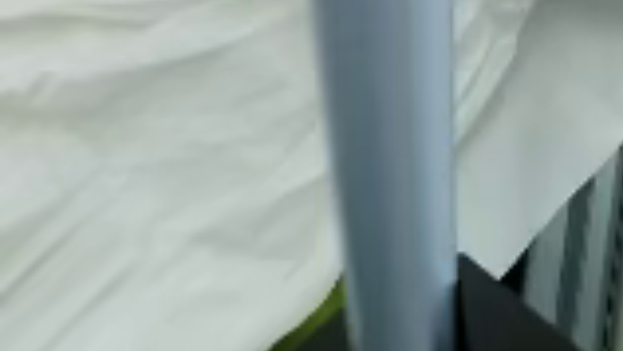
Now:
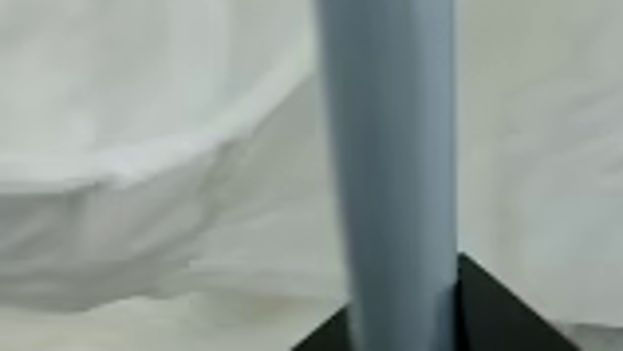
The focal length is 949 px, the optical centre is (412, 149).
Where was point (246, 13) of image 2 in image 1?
out of view
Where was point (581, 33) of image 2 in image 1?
out of view
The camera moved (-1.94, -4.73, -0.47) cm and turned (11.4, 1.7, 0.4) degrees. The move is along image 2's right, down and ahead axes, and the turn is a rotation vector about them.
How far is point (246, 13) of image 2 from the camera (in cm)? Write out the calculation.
In image 1: out of view, so can't triangulate
Estimated depth ≈ 28.5 cm
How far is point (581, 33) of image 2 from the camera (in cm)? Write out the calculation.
In image 1: out of view, so can't triangulate
Estimated depth ≈ 30.4 cm
